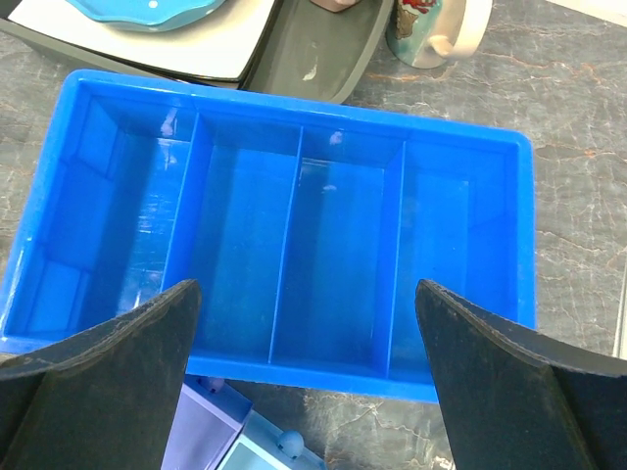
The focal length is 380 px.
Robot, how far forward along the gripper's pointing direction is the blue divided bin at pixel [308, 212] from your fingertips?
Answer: 158 mm
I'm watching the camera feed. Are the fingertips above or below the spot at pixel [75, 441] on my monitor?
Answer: above
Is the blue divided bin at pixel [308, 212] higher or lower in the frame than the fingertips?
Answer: higher
